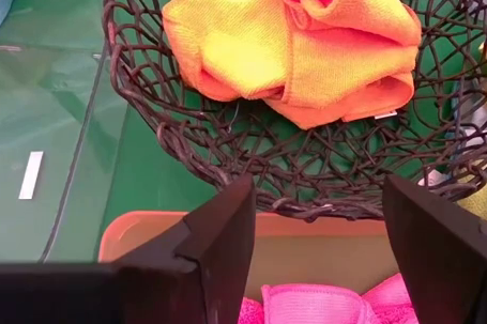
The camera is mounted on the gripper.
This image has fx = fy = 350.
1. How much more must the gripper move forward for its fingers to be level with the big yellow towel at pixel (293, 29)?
16.9 centimeters
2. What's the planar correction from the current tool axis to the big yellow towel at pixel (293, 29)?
0.8 centimeters left, 3.8 centimeters up
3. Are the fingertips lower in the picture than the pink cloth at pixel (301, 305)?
No
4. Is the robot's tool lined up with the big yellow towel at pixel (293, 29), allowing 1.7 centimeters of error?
No
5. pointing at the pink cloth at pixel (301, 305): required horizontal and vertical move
0.2 centimeters left, 14.6 centimeters down
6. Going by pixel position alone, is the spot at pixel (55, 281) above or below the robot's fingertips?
Below
